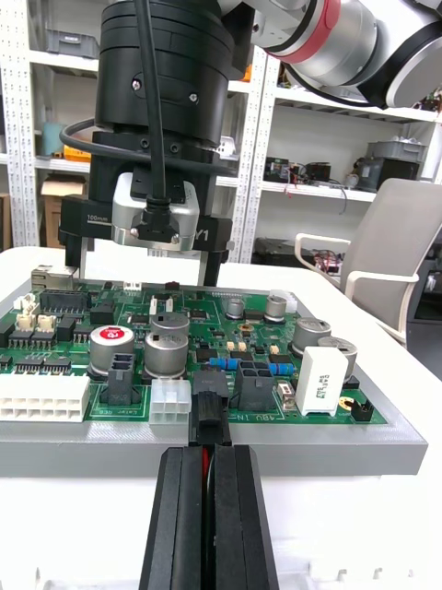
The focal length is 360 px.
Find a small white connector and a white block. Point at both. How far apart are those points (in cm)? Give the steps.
Small white connector: pixel (170, 404), depth: about 13.5 cm
White block: pixel (322, 377), depth: about 14.8 cm
Gap in the image plane: about 6.1 cm
Depth gap = 14.8 - 13.5 = 1.3 cm
Distance = sqrt(gap in the image plane^2 + depth gap^2) = sqrt(6.1^2 + 1.3^2) = 6.2 cm
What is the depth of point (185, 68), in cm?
21.1
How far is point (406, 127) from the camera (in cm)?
234.7
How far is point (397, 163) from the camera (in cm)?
225.5
